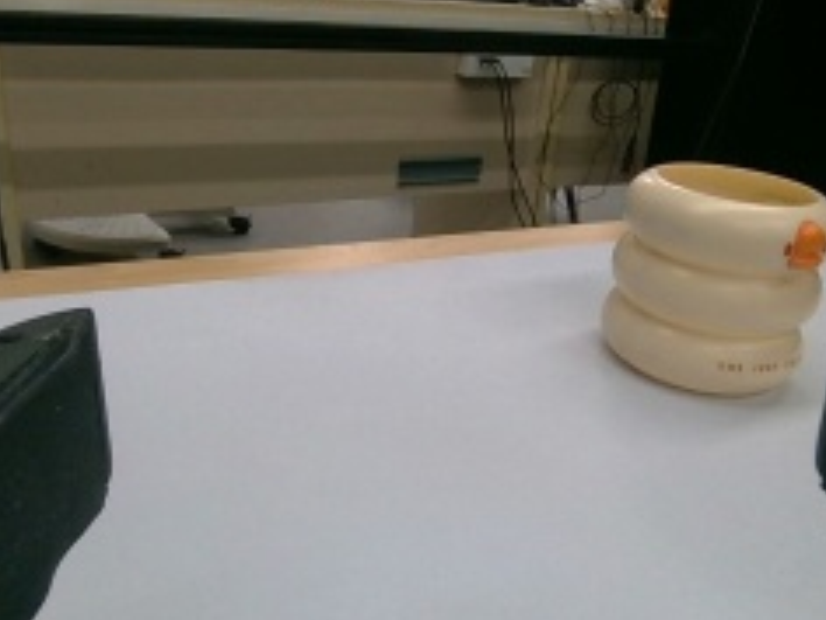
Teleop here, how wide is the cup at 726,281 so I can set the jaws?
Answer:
Something like 9.9 cm.
